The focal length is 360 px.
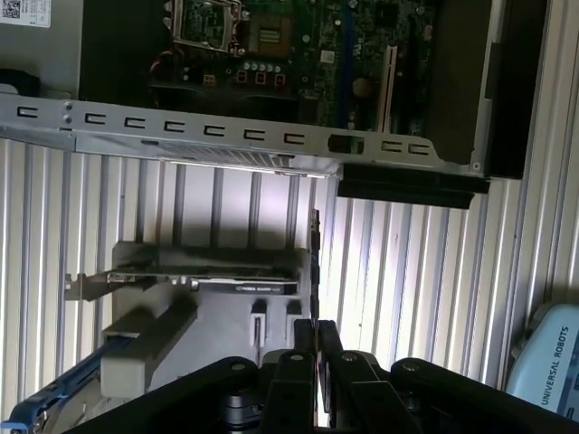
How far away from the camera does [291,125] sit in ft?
0.635

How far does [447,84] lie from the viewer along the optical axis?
28.1cm

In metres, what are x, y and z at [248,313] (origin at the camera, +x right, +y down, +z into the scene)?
(-0.043, 0.095, 0.368)

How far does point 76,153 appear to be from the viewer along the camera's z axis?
0.360 meters

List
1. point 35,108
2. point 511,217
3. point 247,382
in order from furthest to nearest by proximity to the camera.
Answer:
point 511,217, point 35,108, point 247,382

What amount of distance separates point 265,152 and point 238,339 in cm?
23.7

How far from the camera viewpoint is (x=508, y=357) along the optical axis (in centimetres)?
38.0

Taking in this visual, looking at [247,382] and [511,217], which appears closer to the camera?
[247,382]

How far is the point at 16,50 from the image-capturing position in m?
0.206

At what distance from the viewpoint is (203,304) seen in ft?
1.203

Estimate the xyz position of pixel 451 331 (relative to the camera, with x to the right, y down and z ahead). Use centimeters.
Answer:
(17.2, 11.7, 37.7)

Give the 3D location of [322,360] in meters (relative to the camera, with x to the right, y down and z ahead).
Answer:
(0.012, 0.052, 0.132)

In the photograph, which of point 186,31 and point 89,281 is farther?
point 186,31

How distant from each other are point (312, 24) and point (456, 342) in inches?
14.06

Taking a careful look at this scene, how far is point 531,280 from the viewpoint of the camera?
14.75 inches

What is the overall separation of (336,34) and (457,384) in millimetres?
335

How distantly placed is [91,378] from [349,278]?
0.245m

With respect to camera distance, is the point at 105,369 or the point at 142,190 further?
the point at 142,190

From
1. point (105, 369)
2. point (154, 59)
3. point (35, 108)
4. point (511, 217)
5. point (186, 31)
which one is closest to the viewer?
point (35, 108)

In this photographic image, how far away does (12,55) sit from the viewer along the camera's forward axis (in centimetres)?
20.6

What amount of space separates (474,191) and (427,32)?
0.208 metres

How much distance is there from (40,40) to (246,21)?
0.631 ft

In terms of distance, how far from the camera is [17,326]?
0.375 metres
